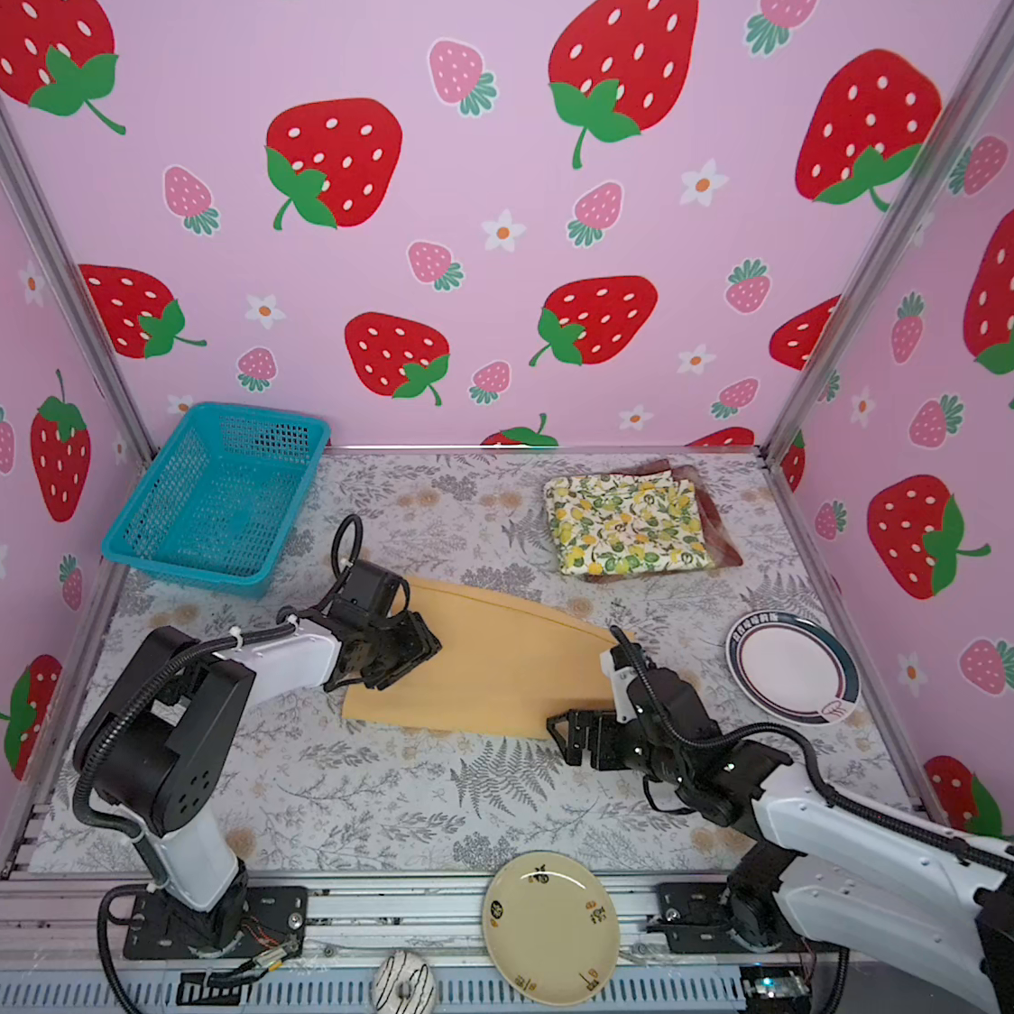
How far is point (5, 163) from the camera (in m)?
0.837
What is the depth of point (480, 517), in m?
1.145
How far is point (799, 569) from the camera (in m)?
1.079
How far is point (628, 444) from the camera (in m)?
1.286
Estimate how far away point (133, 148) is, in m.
0.861
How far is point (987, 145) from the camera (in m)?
0.808
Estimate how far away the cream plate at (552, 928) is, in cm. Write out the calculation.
Actual span ≈ 15.7 cm
Opposite edges: (482, 928), (621, 928)
Apparent span = 621 − 482 = 139 px
Focal length ≈ 660 px
Distance = focal length × actual span / apparent span = 660 × 15.7 / 139 = 74.5 cm
